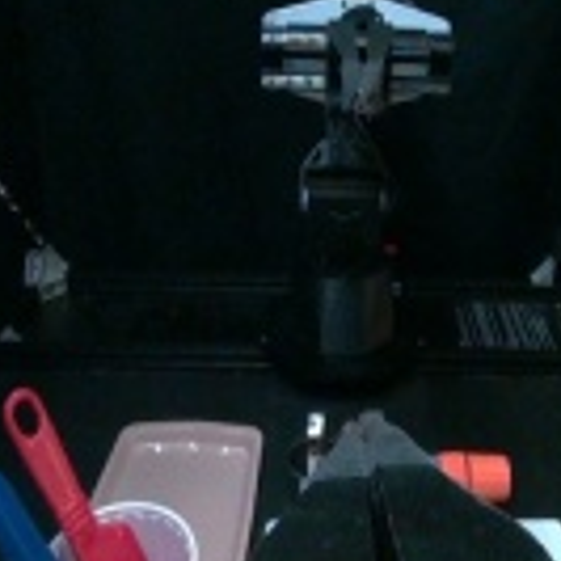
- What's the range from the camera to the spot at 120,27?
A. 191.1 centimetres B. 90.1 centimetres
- B
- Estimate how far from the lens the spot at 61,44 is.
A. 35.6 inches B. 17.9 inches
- A
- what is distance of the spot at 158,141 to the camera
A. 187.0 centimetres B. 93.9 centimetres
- B
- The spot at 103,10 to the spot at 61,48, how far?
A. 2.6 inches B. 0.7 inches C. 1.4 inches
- A
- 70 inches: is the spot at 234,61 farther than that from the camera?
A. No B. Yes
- A
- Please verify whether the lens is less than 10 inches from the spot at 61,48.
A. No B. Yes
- A
